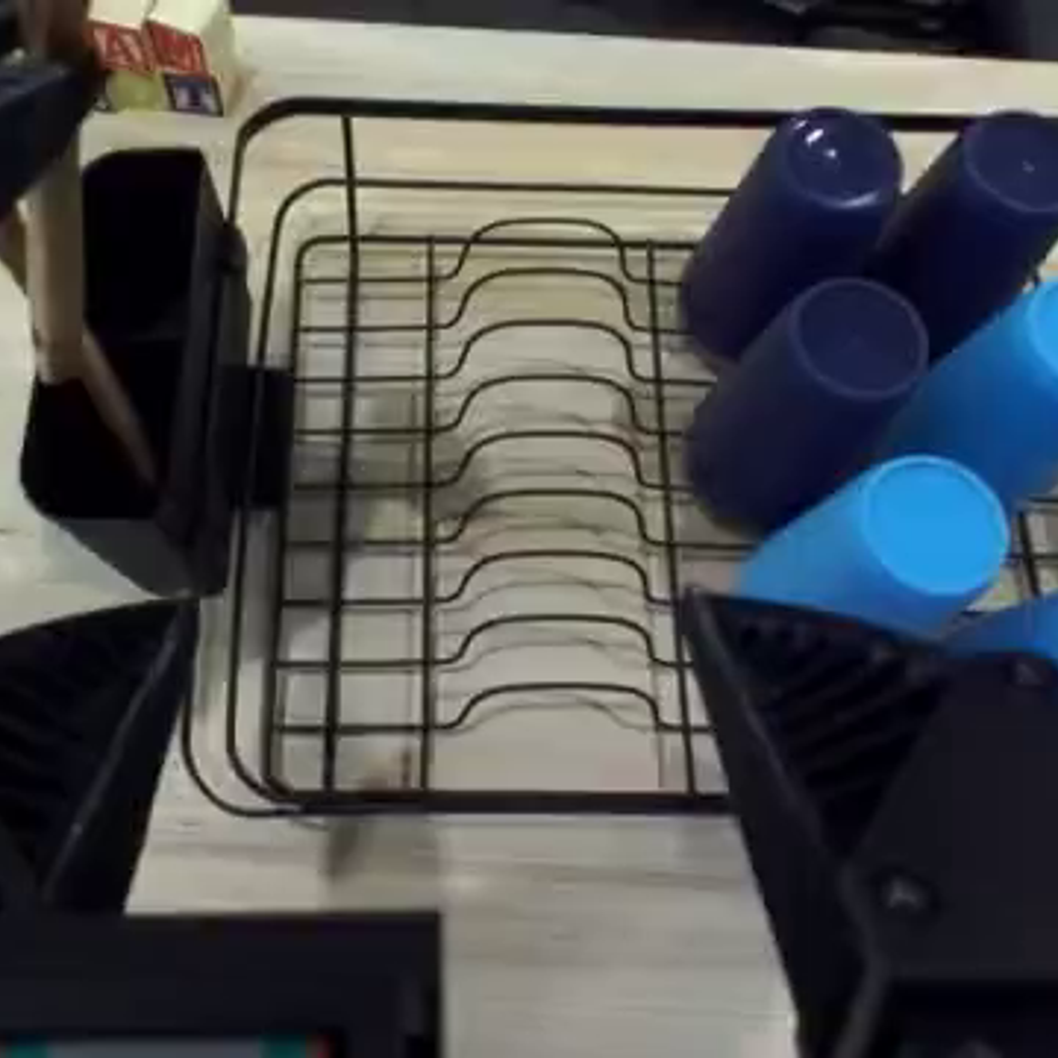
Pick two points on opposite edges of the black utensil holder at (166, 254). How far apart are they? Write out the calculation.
True size ≈ 14.7 cm
Opposite edges: (119, 568), (211, 185)
Size in pixels = sqrt((211 - 119)^2 + (568 - 185)^2) = 394 px
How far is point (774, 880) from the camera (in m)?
0.145
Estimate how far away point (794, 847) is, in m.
0.136
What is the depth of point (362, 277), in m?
0.540
